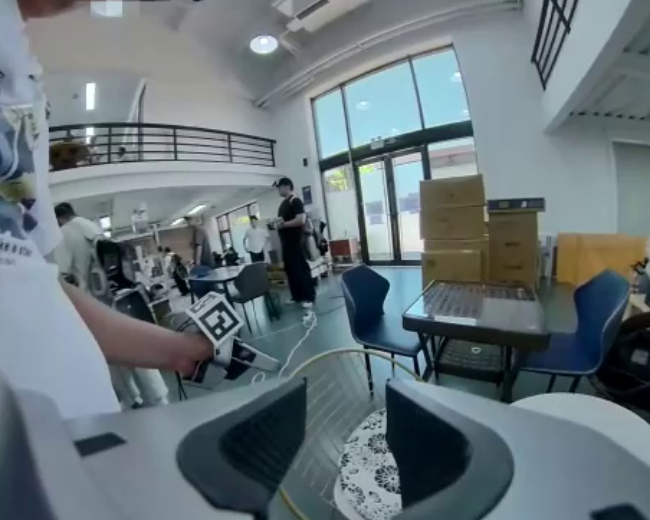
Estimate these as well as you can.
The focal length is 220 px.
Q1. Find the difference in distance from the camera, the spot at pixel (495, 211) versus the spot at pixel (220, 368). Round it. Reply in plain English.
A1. With the spot at pixel (220, 368) set to zero depth, the spot at pixel (495, 211) sits at 209 centimetres.

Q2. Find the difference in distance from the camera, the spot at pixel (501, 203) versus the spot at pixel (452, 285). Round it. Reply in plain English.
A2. With the spot at pixel (452, 285) set to zero depth, the spot at pixel (501, 203) sits at 96 centimetres.

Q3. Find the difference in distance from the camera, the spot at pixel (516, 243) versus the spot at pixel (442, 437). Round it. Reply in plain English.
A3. With the spot at pixel (442, 437) set to zero depth, the spot at pixel (516, 243) sits at 226 centimetres.

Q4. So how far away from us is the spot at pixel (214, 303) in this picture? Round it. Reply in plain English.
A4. The spot at pixel (214, 303) lies at roughly 37 centimetres from the camera.

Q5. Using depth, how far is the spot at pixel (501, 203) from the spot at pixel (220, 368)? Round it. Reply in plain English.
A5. A straight line from the spot at pixel (501, 203) to the spot at pixel (220, 368) would be 341 centimetres long.

